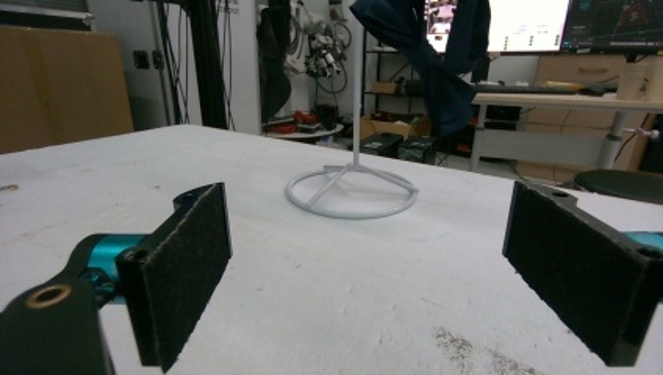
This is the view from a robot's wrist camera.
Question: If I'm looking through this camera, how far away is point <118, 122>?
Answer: Close to 1869 millimetres.

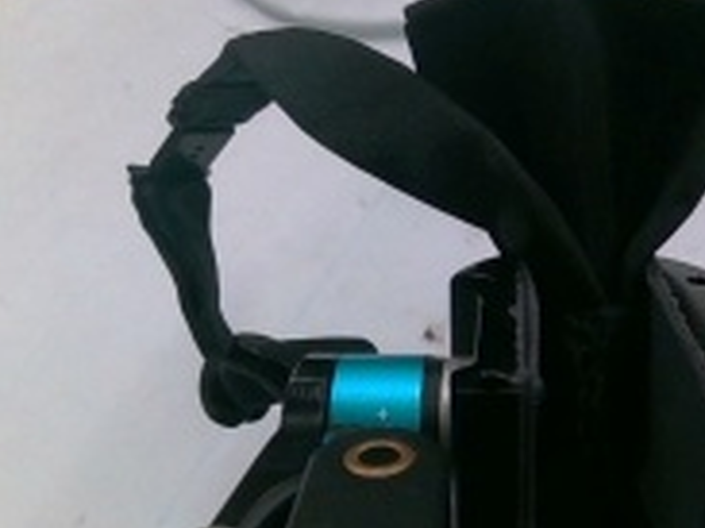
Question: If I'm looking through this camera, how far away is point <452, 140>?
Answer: Close to 87 millimetres.

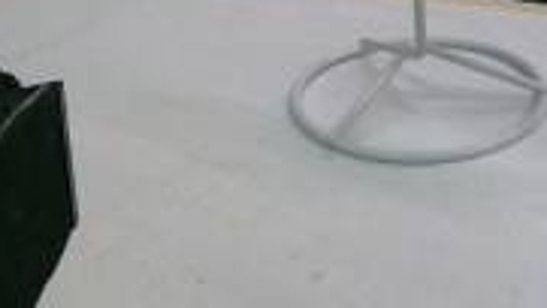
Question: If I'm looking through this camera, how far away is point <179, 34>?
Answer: Close to 486 millimetres.

